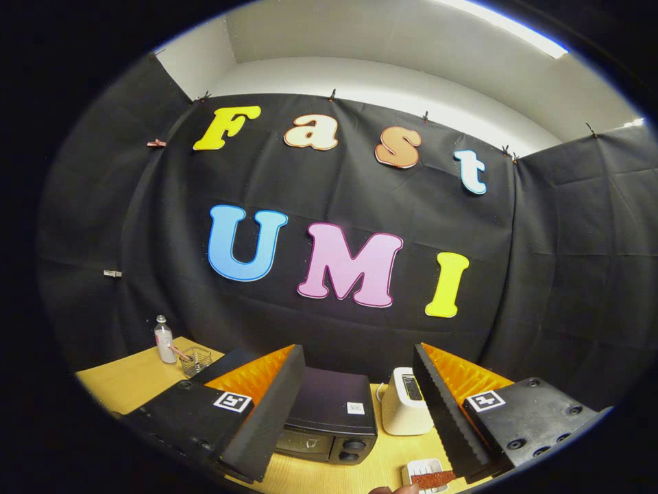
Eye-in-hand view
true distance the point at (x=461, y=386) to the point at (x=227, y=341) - 91.9cm
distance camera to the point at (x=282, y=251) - 81.4cm
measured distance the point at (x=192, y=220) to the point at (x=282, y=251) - 43.7cm
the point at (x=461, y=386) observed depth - 7.0cm
